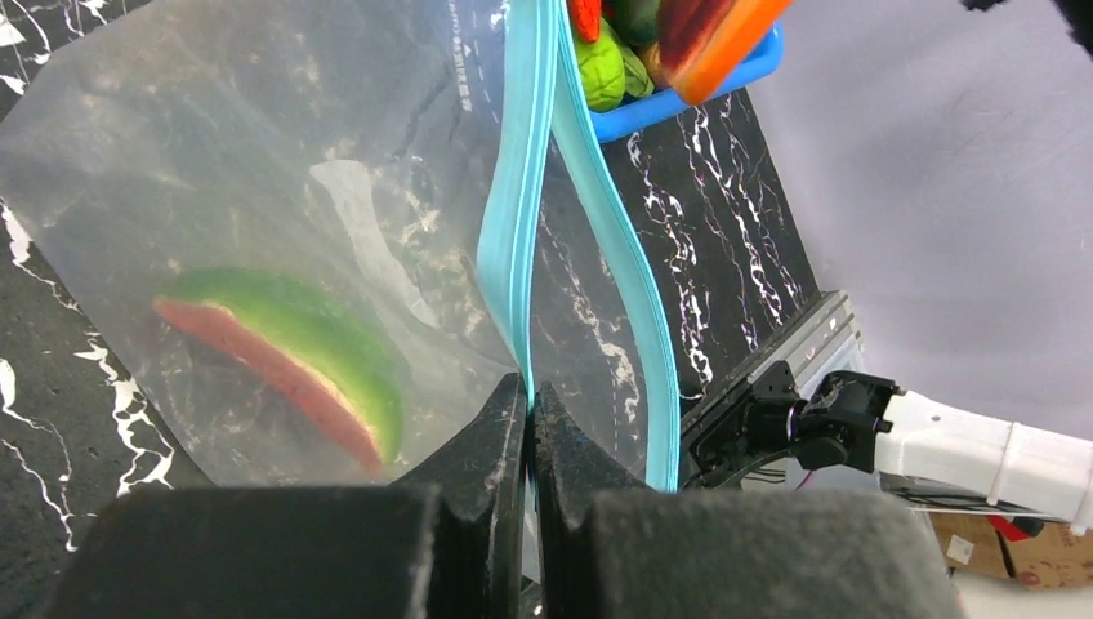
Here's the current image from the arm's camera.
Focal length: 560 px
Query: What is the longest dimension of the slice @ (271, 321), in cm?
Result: 16.0
